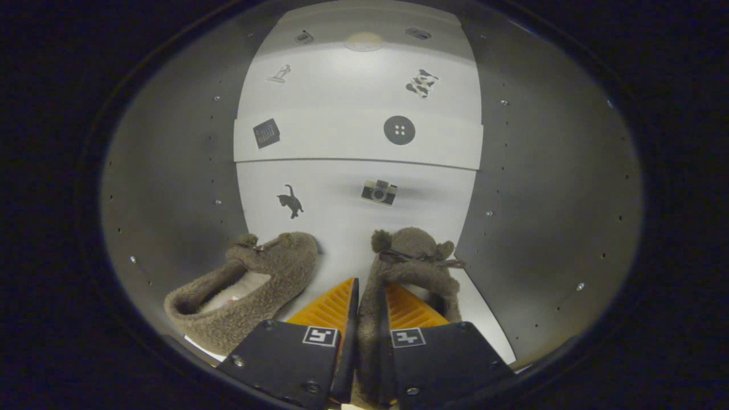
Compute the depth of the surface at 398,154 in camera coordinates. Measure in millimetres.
214 millimetres
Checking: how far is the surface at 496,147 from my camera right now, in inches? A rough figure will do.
7 inches
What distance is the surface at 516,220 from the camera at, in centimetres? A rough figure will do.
15 centimetres
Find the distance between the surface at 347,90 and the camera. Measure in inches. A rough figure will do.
7 inches
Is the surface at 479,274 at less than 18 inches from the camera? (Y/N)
Y
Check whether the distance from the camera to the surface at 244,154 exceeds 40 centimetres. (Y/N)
N
